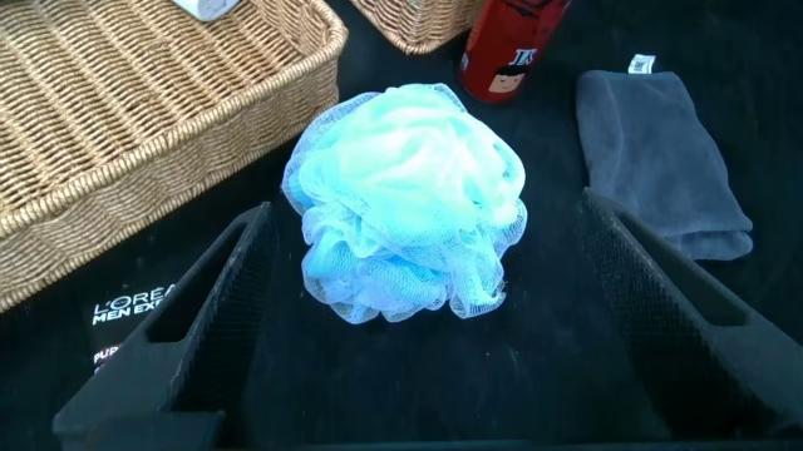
For the blue bath pouf located at <408, 201>, is its width over 0.06 m? True or false?
true

How far back from the lens is the blue bath pouf located at <408, 201>? Give it in m. Round it.
approximately 0.20 m

